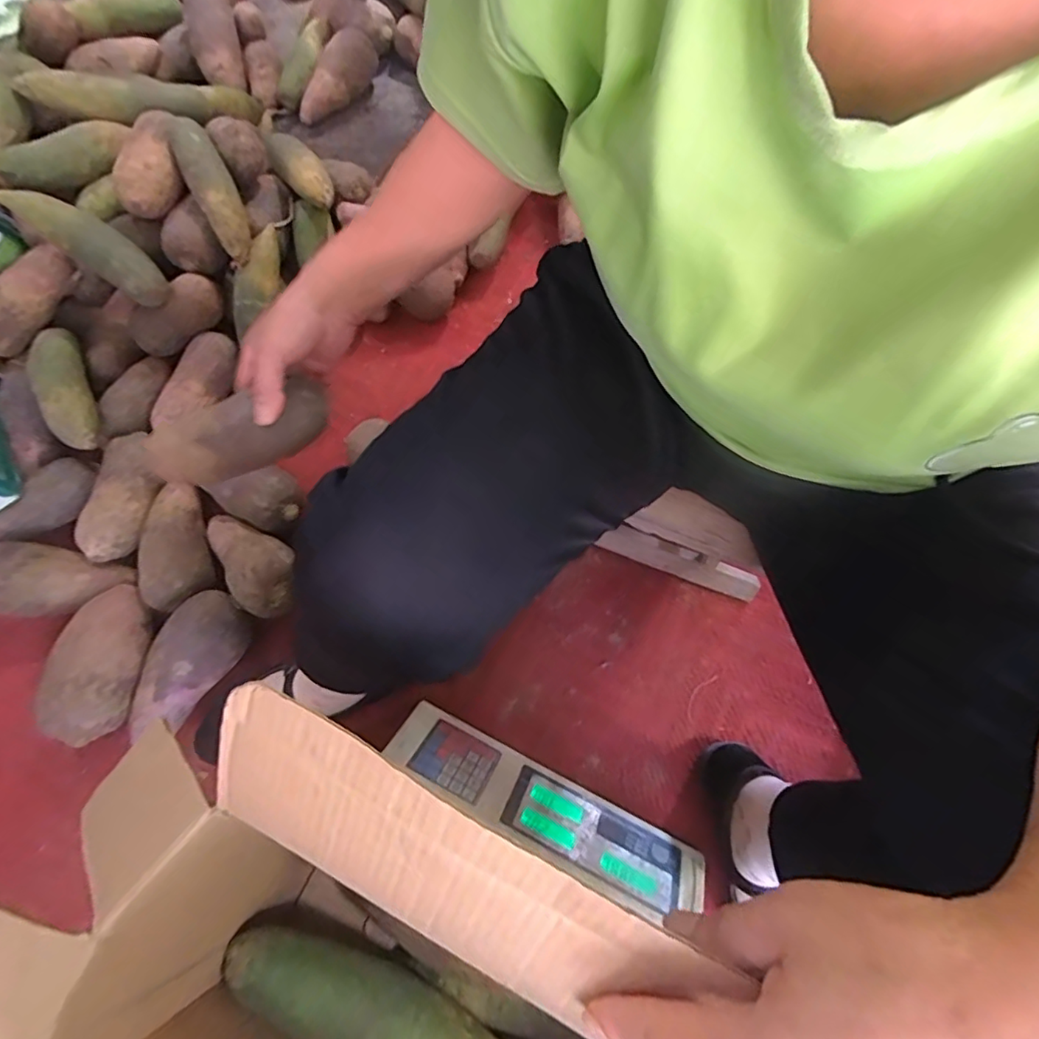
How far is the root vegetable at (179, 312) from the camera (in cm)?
72.7
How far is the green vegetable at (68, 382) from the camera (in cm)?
67.4
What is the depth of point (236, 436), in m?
0.436
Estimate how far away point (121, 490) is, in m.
0.635
